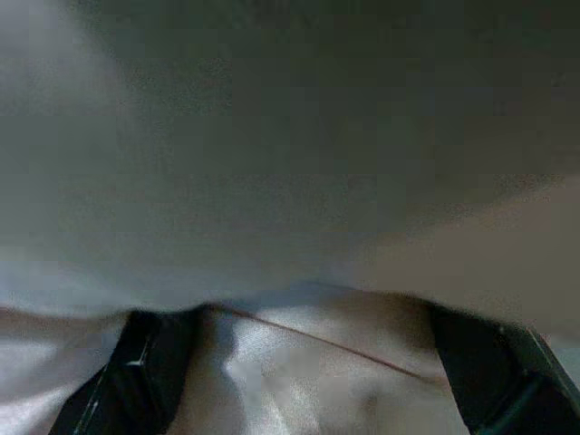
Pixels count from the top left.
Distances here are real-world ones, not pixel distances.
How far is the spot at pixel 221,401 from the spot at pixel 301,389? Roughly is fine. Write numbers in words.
Nineteen millimetres

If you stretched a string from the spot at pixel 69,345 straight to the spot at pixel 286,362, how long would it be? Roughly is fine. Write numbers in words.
Forty-eight millimetres

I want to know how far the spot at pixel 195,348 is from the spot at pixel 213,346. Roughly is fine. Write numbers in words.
Five millimetres

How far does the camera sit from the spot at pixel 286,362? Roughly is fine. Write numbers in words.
Ninety-two millimetres

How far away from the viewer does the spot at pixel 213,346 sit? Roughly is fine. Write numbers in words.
Ninety-two millimetres

